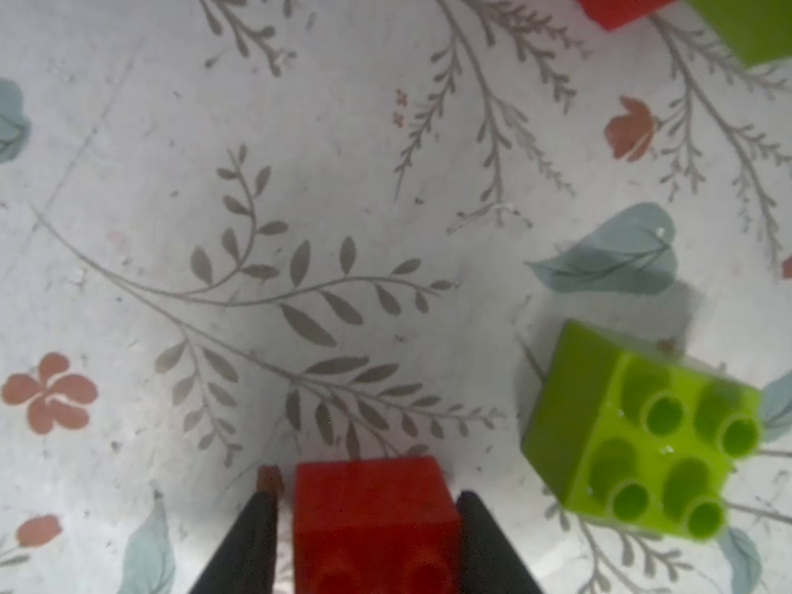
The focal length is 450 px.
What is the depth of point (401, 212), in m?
0.093
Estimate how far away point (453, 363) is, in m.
0.100
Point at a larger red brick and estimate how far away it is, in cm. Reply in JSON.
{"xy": [376, 518], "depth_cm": 8.4}
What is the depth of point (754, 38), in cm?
6.9
